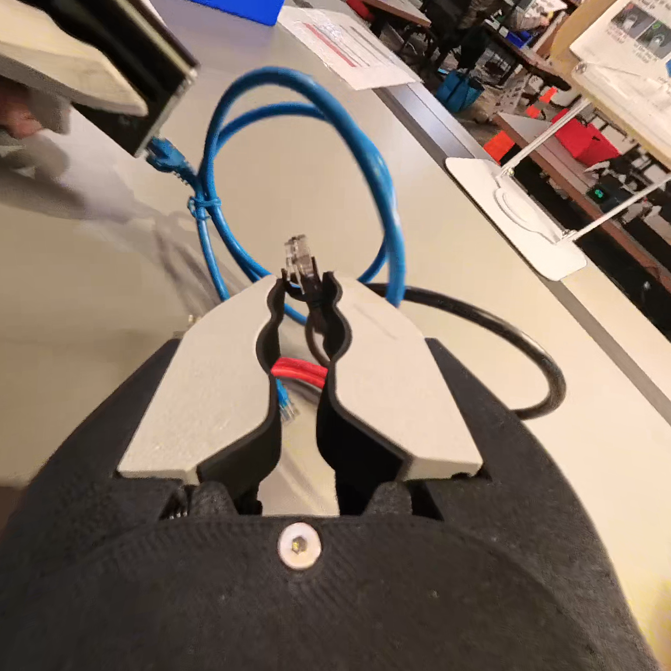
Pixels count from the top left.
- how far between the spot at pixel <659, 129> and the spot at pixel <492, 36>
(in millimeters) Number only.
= 3984
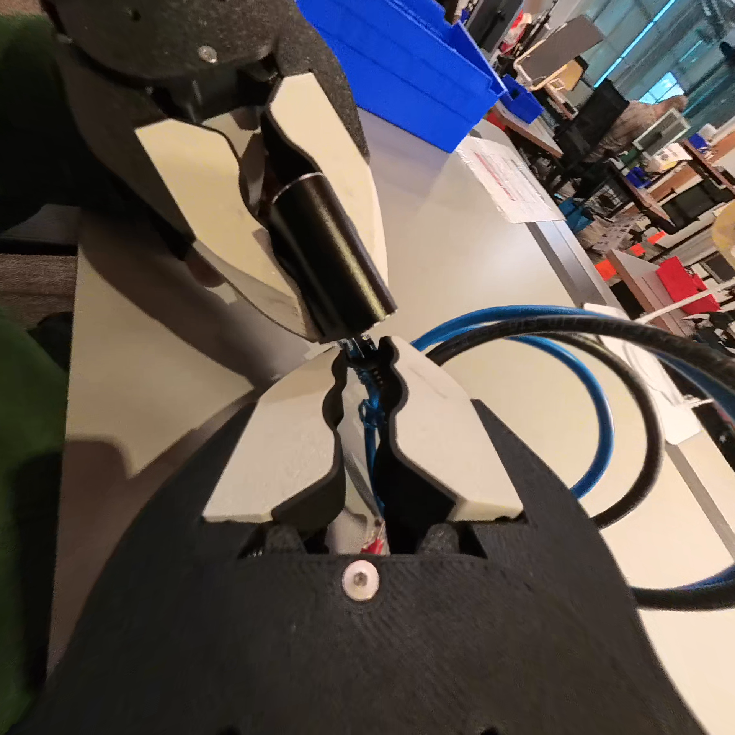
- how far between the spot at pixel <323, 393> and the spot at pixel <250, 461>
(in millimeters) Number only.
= 30
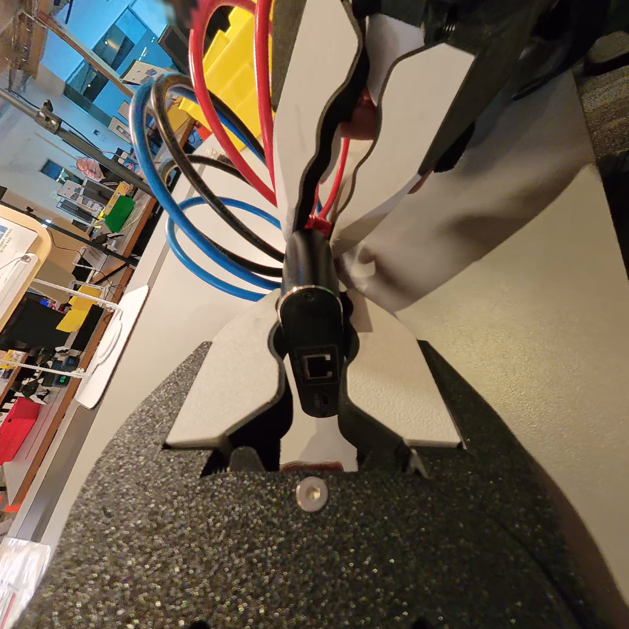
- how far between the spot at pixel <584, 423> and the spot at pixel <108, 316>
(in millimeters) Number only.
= 1831
